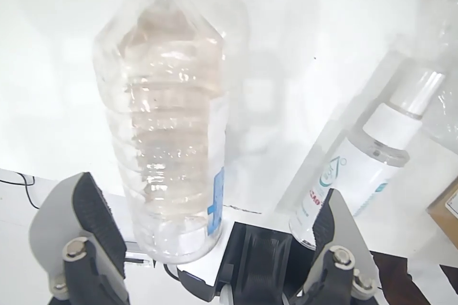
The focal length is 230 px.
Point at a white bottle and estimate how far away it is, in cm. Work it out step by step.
Pixel: (372, 154)
Edges: (297, 239), (442, 74)
Apparent size = √((442 − 297)² + (239 − 74)²) = 220 px
Real size ≈ 13.8 cm
Distance = focal length × real size ÷ apparent size = 230 × 13.8 ÷ 220 = 14.4 cm
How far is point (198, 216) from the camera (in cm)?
13.7
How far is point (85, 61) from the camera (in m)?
0.141
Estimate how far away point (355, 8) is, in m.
0.116
